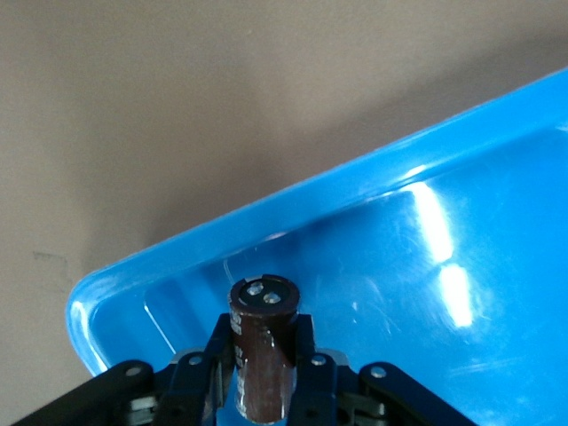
The distance from the camera to the dark brown electrolytic capacitor near (264, 355) is 129mm.
The point at (371, 89) and the point at (176, 280) differ in depth, and the closer of them is the point at (371, 89).
Between the point at (252, 374) and the point at (323, 239), the one that comes first in depth is the point at (252, 374).
The distance from the camera to the point at (527, 21) is 124mm.
